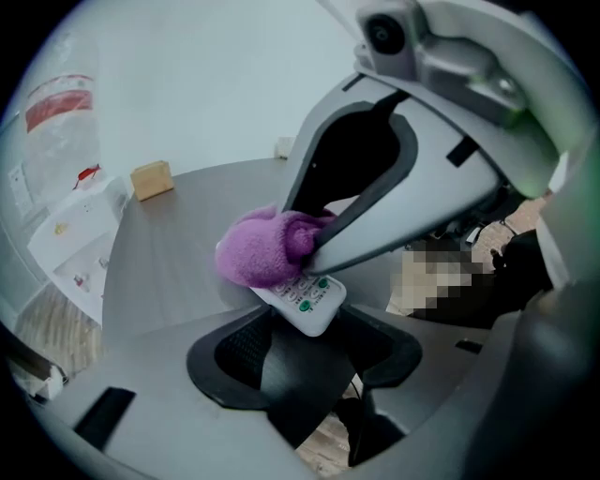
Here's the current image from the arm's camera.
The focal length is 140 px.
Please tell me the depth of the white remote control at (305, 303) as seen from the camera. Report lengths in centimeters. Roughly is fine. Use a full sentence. The white remote control at (305, 303) is at a depth of 7 cm.
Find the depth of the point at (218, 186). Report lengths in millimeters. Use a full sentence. From the viewpoint of this photo, the point at (218, 186) is 344 mm away.
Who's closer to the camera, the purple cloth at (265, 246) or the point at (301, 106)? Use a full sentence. Depth-wise, of the purple cloth at (265, 246) and the point at (301, 106), the nearer is the purple cloth at (265, 246).
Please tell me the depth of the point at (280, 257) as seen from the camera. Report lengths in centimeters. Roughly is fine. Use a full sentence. From the viewpoint of this photo, the point at (280, 257) is 7 cm away.
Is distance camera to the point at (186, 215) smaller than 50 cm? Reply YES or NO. YES
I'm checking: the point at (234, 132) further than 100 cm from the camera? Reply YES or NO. NO
